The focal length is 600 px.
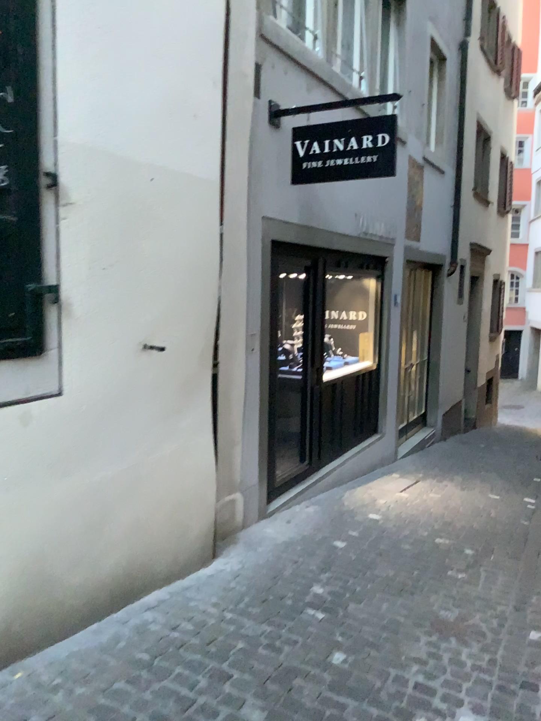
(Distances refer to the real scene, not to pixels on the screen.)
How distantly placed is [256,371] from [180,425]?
1.26 meters

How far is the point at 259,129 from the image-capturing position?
4.19m

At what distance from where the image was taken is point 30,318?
7.32 feet

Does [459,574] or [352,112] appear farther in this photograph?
[352,112]

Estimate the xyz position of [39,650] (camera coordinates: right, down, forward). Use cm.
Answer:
(-93, 120, 243)

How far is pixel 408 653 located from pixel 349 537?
64.2 inches

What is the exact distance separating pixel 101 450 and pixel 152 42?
1.82 metres

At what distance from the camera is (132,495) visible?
284cm

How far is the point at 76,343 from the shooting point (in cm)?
245

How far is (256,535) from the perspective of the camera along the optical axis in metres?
4.24

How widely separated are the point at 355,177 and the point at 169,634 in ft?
9.81

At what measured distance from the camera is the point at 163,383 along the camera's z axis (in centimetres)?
297

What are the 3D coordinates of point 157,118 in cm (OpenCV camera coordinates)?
(-51, -107, 275)

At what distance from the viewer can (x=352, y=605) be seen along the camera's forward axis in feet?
10.4

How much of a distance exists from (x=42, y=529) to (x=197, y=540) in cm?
120

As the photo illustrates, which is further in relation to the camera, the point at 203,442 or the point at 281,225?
the point at 281,225

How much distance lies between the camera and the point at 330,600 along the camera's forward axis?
3207 mm

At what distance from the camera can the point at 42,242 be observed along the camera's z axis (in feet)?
7.41

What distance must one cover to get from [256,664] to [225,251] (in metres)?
2.33

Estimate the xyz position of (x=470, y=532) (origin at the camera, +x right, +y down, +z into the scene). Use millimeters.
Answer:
(1599, 1430, 4793)

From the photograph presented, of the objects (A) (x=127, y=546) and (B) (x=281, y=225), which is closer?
(A) (x=127, y=546)

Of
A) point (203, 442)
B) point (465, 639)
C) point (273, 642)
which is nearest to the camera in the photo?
point (273, 642)

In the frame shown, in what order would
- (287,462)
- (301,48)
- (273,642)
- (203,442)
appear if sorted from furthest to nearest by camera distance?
(287,462) > (301,48) > (203,442) > (273,642)
